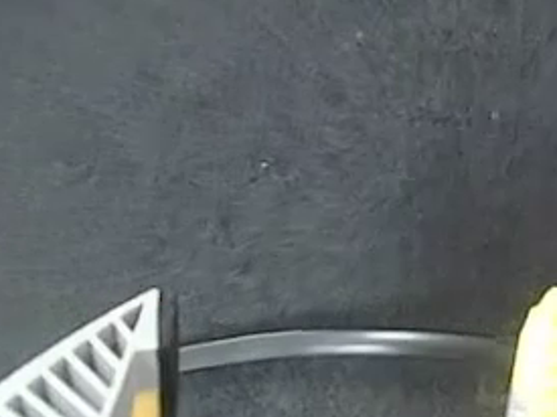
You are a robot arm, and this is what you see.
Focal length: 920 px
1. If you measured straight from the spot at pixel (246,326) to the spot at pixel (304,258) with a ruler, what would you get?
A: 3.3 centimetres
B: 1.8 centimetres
B
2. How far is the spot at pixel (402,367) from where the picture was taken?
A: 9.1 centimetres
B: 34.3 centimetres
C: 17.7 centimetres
C
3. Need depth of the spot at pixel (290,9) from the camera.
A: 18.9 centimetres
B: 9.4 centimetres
A
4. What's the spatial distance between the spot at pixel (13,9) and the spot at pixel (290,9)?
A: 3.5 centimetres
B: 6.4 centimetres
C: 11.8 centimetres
B
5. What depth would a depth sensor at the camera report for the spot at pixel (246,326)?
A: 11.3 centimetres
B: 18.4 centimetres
B
